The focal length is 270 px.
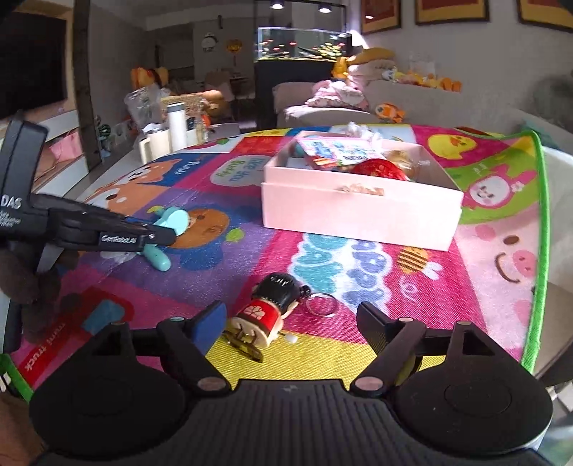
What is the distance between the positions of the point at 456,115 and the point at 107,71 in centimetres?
399.8

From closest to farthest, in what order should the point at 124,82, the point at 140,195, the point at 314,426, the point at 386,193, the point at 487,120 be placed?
1. the point at 314,426
2. the point at 386,193
3. the point at 140,195
4. the point at 487,120
5. the point at 124,82

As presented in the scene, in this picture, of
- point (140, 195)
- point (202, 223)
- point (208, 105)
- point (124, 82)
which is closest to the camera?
point (202, 223)

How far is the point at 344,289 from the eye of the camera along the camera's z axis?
209mm

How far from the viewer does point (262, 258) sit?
242 millimetres

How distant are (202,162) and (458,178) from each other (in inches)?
18.38

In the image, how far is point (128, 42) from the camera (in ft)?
9.07

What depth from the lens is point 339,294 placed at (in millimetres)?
204

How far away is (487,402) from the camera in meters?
0.04

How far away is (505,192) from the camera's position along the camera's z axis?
0.28 metres

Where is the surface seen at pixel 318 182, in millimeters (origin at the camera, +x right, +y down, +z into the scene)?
(26, -56, 242)

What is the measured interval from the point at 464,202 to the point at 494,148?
205 mm

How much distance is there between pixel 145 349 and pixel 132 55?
16.256 feet

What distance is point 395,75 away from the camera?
1573 mm

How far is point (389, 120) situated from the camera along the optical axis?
1380mm

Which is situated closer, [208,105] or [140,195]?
[140,195]

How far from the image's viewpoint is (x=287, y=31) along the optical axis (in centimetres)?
198.6

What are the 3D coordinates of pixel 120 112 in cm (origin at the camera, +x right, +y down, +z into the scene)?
(-245.1, -189.2, 295.5)

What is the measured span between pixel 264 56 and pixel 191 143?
1.82 meters

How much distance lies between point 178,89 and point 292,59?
115.86 inches

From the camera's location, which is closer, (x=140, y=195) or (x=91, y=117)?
(x=140, y=195)

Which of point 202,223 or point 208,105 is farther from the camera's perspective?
point 208,105

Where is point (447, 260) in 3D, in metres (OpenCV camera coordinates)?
(0.157, 0.018, 0.235)
